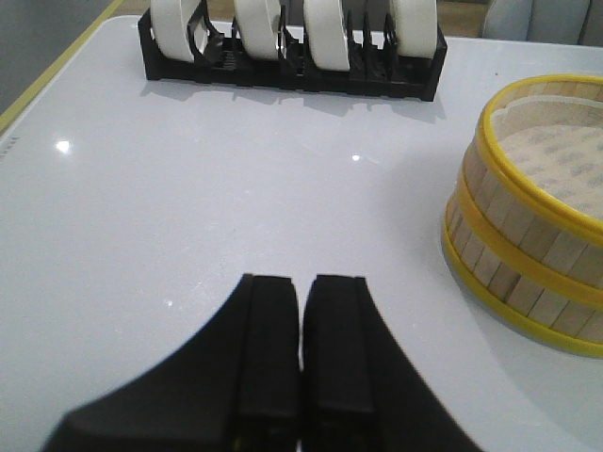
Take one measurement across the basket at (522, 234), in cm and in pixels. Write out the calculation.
Real size ≈ 20.0 cm
Opposite edges: (522, 80), (522, 330)
Size in the image = 330 − 80 = 250 px
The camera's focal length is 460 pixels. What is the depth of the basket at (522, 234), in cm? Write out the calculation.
Depth = focal length × real size ÷ size in the image = 460 × 20.0 ÷ 250 = 36.8 cm
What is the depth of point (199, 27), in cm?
67.6
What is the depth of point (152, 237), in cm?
43.8
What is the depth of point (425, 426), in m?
0.069
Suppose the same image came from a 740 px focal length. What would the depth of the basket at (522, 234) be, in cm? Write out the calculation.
Depth = focal length × real size ÷ size in the image = 740 × 20.0 ÷ 250 = 59.2 cm
